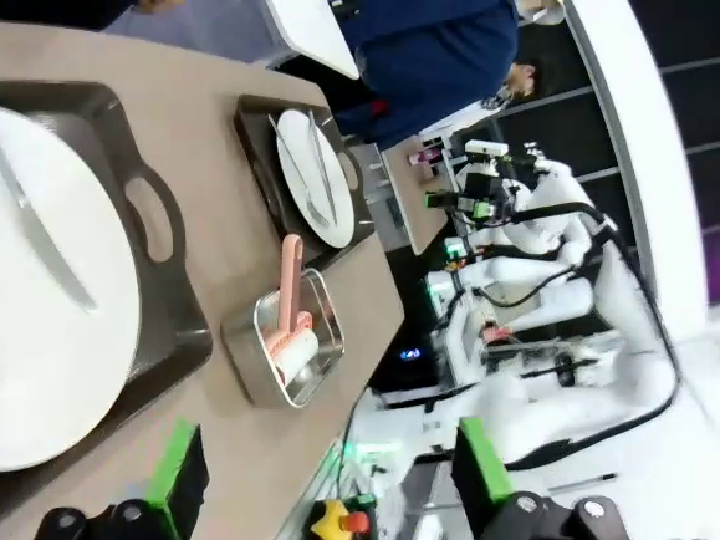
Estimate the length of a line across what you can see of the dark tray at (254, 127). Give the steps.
Actual size ~ 28.7 cm
Edge pixels: (278, 100), (341, 256)
Size in pixels = sqrt((341 - 278)**2 + (256 - 100)**2) = 168 px
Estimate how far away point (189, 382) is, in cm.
41.9
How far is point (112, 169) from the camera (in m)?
0.385
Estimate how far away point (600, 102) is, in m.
3.574
